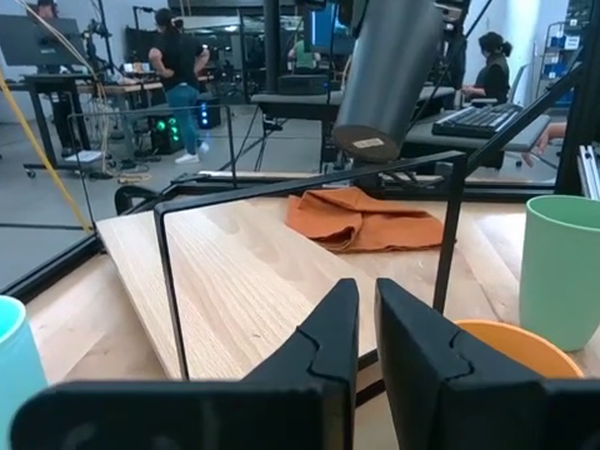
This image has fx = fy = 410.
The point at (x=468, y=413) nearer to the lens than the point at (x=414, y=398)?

yes

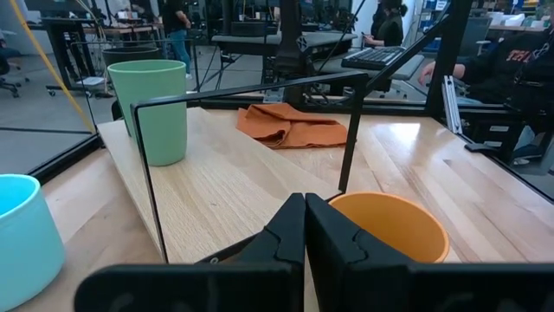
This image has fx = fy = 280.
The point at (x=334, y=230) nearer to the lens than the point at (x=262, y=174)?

yes

